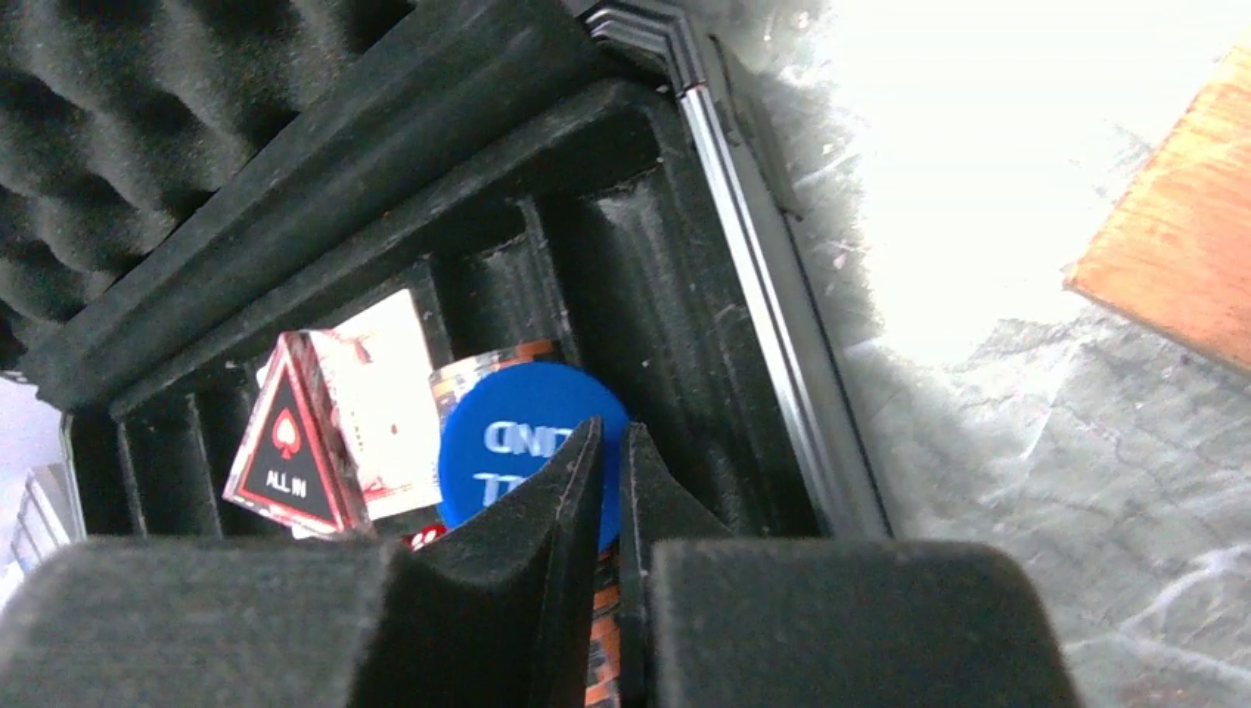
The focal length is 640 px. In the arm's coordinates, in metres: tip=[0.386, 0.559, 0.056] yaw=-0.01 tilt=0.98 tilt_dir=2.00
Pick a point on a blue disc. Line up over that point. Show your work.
Blue disc: pixel (531, 401)
Going straight down, the gripper lands at: (683, 416)
Error right in the image ≈ -0.012 m
Error up in the image ≈ 0.007 m
Image right, in the arm's axes = (cos(yaw), sin(yaw)) = (cos(-0.01), sin(-0.01)) = (1.000, -0.010)
Image up, in the arm's axes = (-sin(yaw), cos(yaw)) = (0.010, 1.000)
Move = error right × image right + error up × image up = -0.012 × (1.000, -0.010) + 0.007 × (0.010, 1.000) = (-0.012, 0.007) m
Target = tip + move = (0.386, 0.559) + (-0.012, 0.007) = (0.374, 0.566) m
Length of the move = √((-0.012)² + 0.007²) = 0.014 m
Lined up before moving (within 0.02 m)? 0.014 < 0.02, so yes
